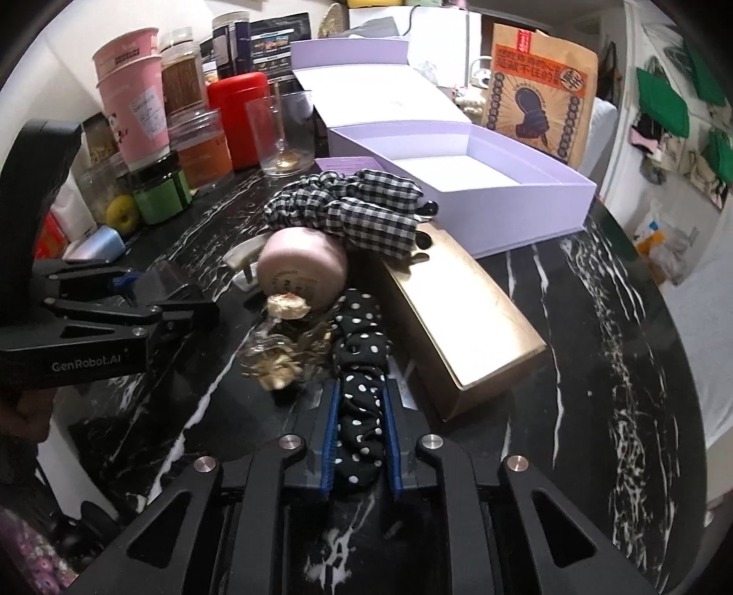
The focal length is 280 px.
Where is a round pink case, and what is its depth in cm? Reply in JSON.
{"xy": [303, 270], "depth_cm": 13.1}
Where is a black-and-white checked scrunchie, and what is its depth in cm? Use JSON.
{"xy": [348, 206], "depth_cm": 12.9}
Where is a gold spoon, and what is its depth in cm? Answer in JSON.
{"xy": [288, 161], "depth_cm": 30.6}
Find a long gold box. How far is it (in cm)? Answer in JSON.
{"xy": [463, 325], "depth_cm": 10.8}
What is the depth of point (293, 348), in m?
0.12
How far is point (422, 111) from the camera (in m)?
0.32
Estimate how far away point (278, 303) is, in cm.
12.4
